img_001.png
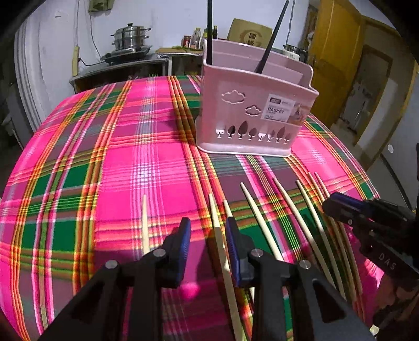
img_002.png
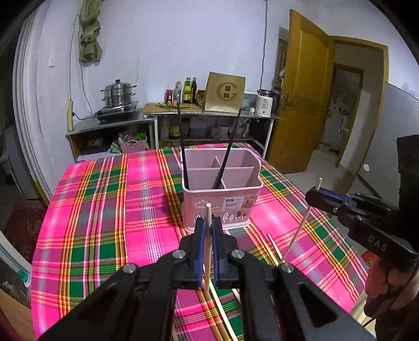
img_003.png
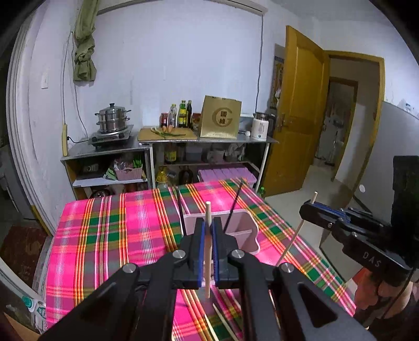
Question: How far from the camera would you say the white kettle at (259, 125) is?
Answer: 125.1 cm

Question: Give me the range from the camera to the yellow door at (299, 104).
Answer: 132.3 cm

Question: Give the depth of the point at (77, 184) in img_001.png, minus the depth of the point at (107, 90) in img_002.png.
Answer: -76.6 cm

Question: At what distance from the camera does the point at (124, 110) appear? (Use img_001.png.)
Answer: 26.4 cm

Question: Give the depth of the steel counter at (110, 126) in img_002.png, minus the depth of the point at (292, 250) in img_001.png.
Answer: 80.7 cm

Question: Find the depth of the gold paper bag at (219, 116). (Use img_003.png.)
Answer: 111.4 cm

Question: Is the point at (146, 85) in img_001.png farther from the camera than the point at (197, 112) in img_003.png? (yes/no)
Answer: no

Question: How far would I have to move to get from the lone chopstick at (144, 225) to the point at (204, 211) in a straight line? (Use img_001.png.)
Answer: 5.8 cm

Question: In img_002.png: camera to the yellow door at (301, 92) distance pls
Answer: 126.1 cm

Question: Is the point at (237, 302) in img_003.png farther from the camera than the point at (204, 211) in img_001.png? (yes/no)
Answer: yes

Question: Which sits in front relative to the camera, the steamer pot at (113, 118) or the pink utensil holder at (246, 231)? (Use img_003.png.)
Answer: the pink utensil holder

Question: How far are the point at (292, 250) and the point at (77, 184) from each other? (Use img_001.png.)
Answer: 25.2 cm

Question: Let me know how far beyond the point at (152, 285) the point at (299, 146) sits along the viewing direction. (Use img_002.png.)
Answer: 163.2 cm

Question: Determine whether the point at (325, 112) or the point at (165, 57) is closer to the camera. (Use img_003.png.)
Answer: the point at (165, 57)

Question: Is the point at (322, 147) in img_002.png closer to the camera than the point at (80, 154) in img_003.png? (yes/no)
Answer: no

